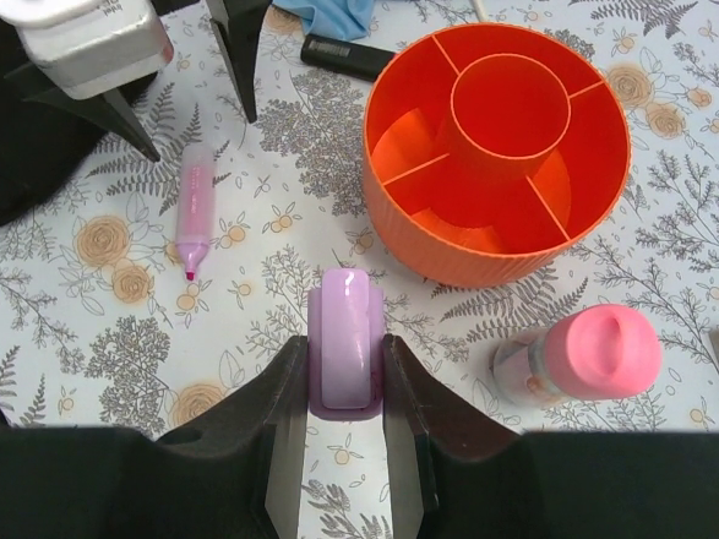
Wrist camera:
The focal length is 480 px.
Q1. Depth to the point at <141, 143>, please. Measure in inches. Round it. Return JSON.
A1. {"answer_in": 11}

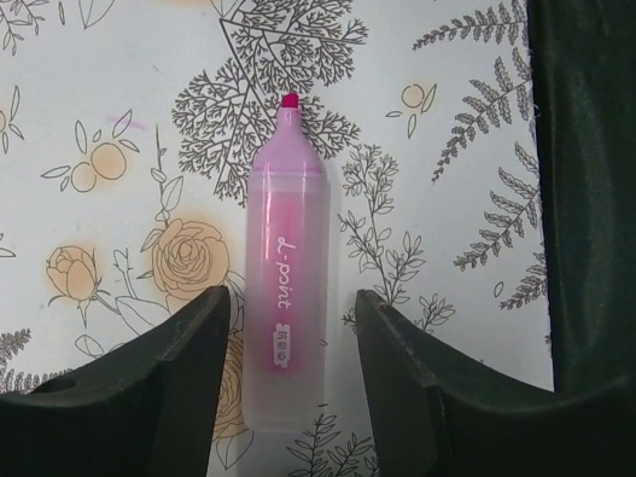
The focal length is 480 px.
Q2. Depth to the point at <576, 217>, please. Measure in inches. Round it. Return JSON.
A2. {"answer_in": 6}

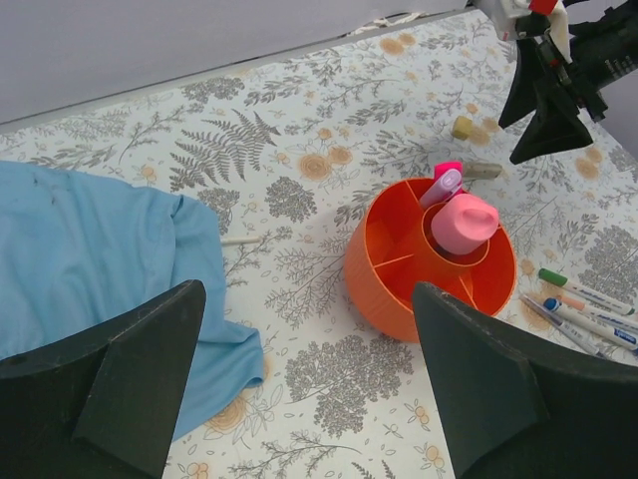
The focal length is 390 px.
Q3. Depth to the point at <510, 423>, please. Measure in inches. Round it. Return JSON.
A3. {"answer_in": 3}

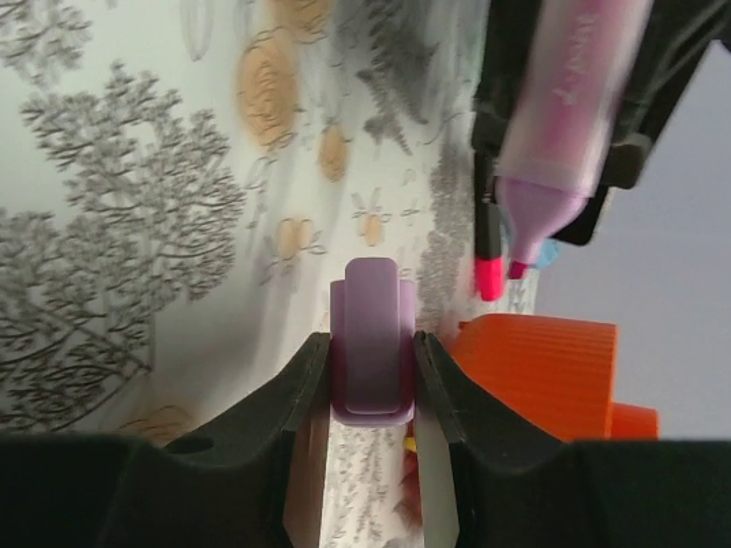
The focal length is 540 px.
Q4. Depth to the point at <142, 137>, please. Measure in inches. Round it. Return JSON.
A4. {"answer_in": 4}

